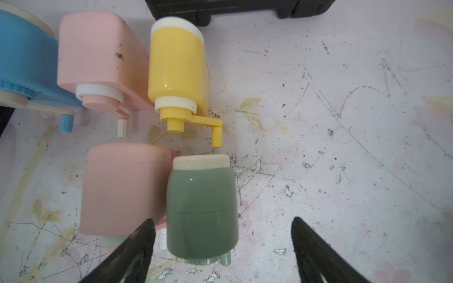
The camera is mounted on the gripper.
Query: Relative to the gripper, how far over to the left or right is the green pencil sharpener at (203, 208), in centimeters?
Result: 1.4 cm left
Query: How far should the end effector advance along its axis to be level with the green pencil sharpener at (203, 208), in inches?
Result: 0.5 in
